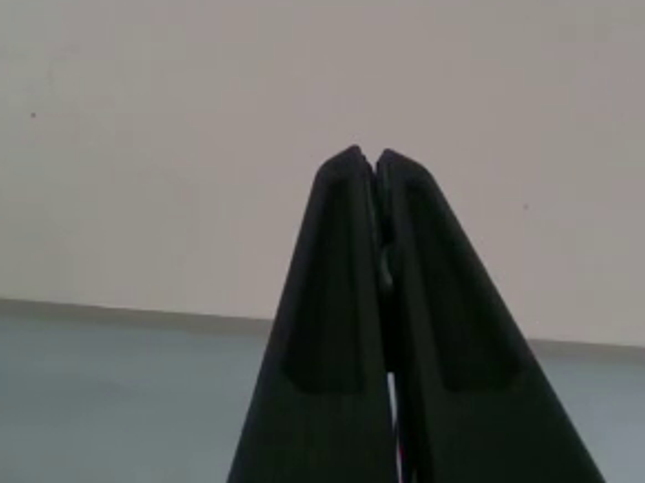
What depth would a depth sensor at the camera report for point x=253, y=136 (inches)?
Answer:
14.1 inches or so.
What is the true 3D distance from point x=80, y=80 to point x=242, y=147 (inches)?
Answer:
I'd say 4.0 inches.
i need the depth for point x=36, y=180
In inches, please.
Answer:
About 13.6 inches from the camera.
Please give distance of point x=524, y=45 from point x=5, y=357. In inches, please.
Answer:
Around 12.4 inches.
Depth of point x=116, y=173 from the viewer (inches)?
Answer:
The camera is 13.6 inches from point x=116, y=173.
